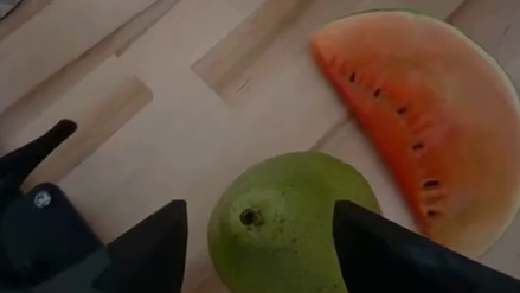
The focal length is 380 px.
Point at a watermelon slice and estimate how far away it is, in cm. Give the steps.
Position in the image: (423, 86)
Endpoints: (377, 12), (508, 224)
Size in pixels = √((508 - 377)² + (224 - 12)²) = 249 px
Actual size ≈ 12.6 cm
Distance from the camera = focal length × actual size / size in pixels = 380 × 12.6 / 249 = 19.2 cm
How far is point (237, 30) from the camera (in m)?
0.255
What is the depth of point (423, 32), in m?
0.198
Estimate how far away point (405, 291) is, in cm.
7.1
